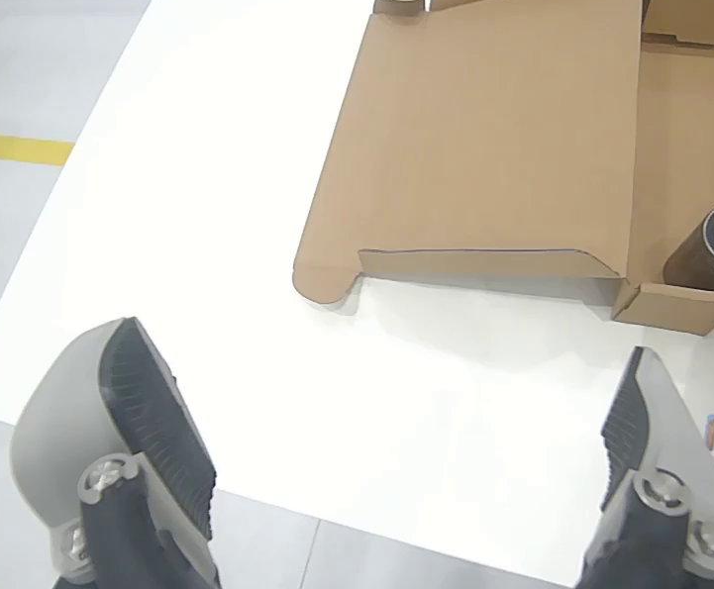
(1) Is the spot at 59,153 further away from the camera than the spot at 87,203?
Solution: Yes.
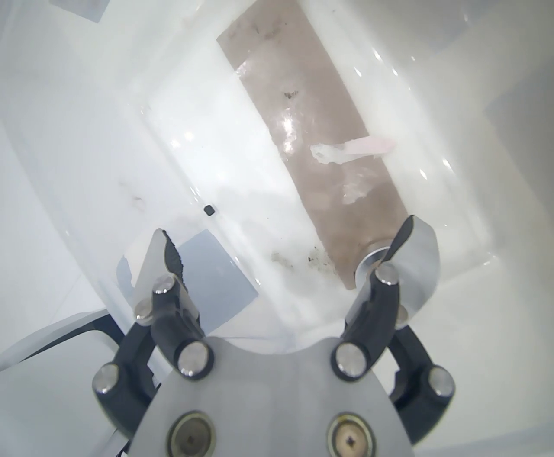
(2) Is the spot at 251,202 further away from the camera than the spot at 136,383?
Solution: Yes.
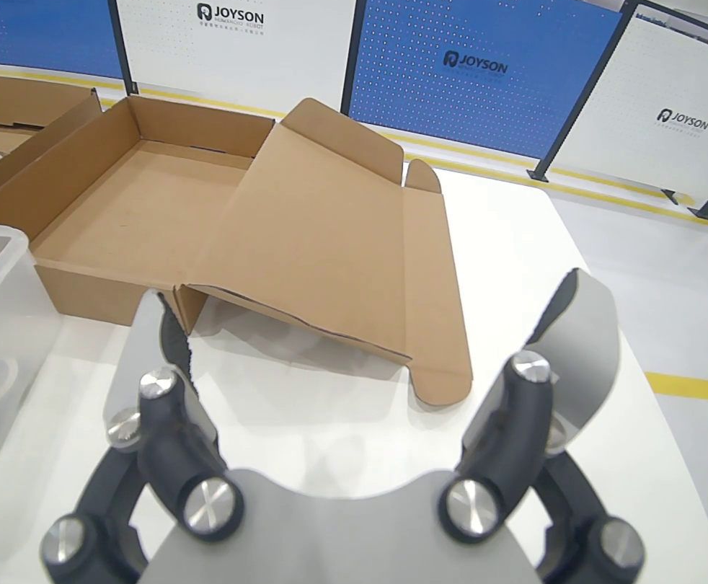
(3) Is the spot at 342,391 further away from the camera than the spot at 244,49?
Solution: No.
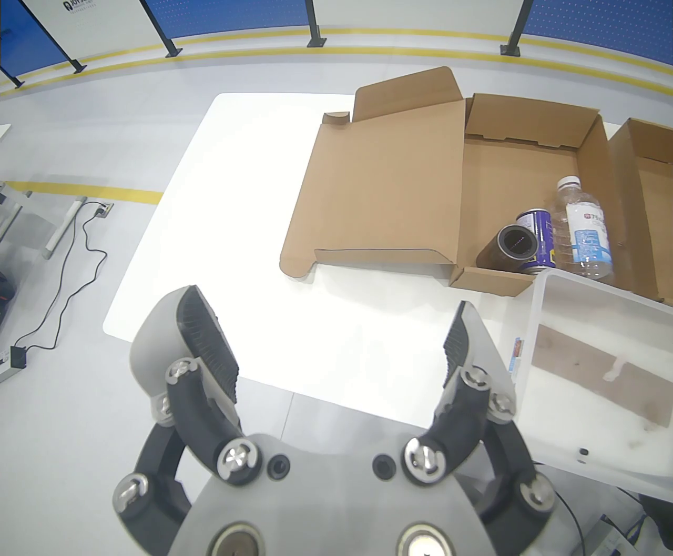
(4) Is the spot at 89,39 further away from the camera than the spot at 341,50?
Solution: Yes.
